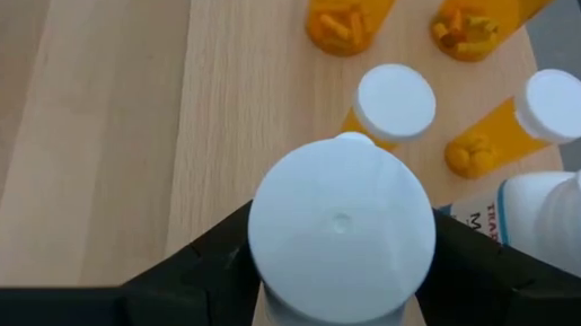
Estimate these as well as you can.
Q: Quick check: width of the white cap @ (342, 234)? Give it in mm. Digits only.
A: 41
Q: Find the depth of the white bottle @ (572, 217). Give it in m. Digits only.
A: 0.092
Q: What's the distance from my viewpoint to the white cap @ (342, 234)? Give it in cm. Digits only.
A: 7.7
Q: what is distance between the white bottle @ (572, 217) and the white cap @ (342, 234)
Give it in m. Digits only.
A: 0.062
